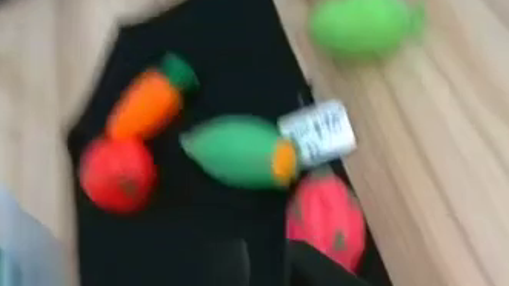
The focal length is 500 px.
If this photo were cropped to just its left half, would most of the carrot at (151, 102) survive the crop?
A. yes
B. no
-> A
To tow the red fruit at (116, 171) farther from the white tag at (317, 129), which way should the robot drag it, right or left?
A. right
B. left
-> B
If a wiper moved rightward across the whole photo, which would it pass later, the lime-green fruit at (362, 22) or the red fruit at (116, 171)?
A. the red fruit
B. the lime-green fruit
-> B
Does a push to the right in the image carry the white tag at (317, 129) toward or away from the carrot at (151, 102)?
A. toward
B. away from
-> B
